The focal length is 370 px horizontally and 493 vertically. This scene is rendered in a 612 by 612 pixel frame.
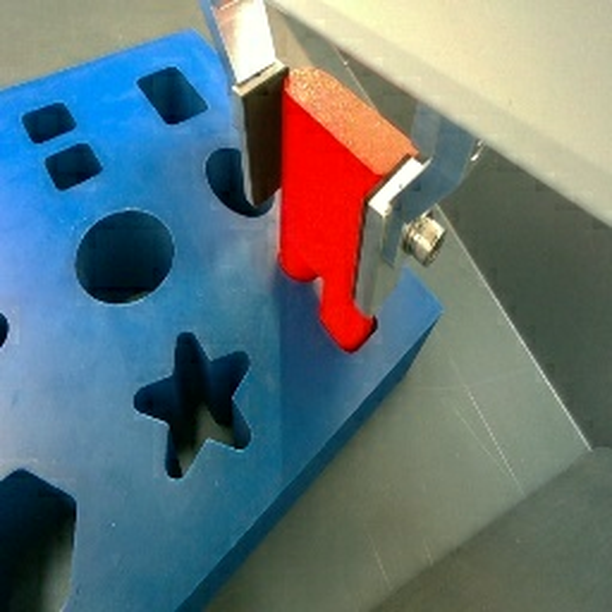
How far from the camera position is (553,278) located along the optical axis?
22.6cm

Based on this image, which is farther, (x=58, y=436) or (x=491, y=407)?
(x=491, y=407)

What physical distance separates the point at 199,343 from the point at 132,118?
0.120 m

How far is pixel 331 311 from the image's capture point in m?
0.156

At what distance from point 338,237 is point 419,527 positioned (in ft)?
0.394

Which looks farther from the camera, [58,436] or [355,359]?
[355,359]

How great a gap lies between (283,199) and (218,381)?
64 mm

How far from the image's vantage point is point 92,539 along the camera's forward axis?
117 millimetres

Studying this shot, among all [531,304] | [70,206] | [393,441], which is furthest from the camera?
[531,304]

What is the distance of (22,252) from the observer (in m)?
0.161

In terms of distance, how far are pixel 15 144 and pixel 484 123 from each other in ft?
0.718

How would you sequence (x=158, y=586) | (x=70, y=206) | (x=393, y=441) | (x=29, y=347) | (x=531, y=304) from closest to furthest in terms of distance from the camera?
(x=158, y=586) < (x=29, y=347) < (x=70, y=206) < (x=393, y=441) < (x=531, y=304)

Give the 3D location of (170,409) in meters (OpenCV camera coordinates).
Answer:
(-0.054, 0.033, 0.157)

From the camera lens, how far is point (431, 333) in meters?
0.236

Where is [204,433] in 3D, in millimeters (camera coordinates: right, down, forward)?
(-46, 47, 183)

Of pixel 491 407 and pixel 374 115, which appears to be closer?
pixel 374 115

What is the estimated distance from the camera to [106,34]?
13.22 inches

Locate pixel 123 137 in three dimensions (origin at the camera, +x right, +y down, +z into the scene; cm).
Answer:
(-9.6, -6.9, 20.2)

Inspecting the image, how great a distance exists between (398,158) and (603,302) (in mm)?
171

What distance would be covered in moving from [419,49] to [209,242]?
123mm

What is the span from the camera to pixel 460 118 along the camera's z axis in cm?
7.3

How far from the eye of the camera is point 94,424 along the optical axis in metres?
0.133

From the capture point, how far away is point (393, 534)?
0.179 m
